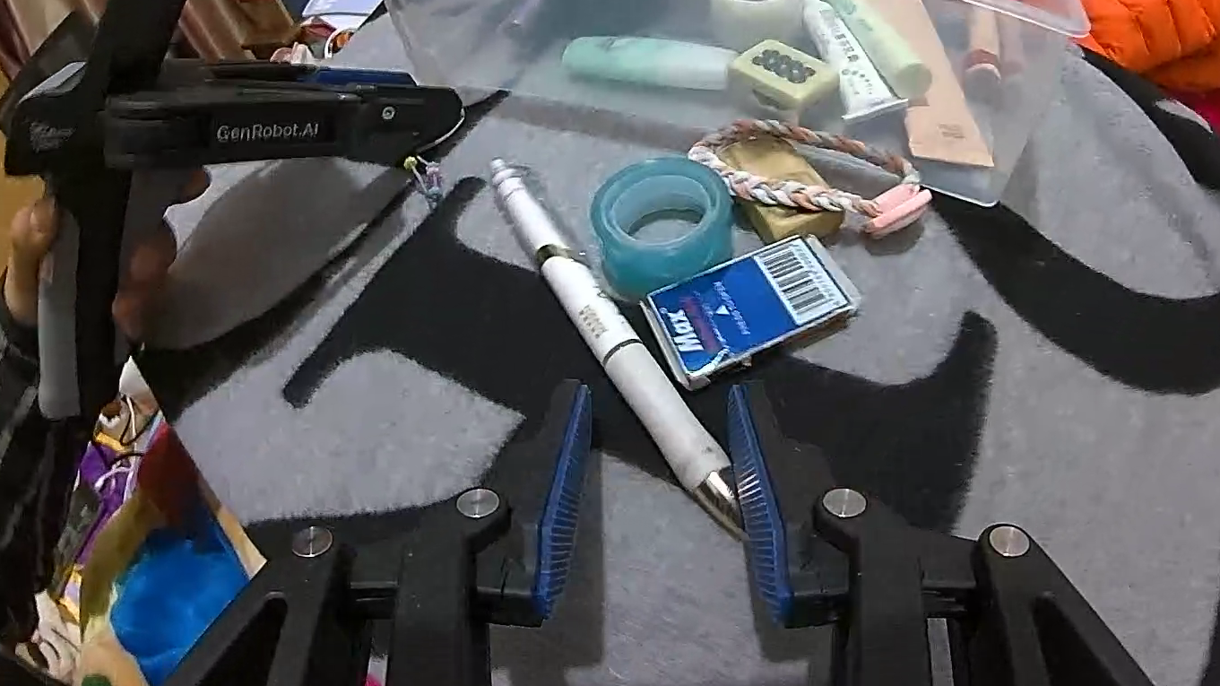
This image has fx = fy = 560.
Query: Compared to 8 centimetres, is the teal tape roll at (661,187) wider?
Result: no
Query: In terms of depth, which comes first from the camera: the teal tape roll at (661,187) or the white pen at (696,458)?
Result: The white pen is closer.
